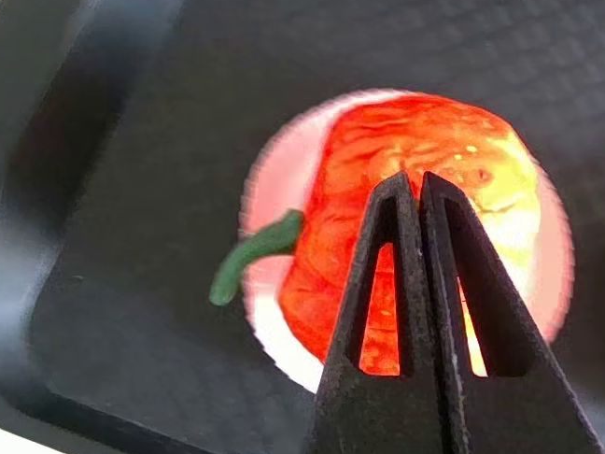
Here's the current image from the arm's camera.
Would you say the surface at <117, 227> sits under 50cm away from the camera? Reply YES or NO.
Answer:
YES
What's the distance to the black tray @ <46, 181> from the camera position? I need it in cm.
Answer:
Its depth is about 20.1cm.
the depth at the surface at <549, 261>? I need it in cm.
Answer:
Its depth is about 19.3cm.
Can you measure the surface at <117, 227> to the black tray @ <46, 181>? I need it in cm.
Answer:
roughly 2.6cm
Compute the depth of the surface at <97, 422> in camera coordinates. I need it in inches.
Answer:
That's 7.8in.
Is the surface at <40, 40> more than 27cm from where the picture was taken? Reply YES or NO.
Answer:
NO
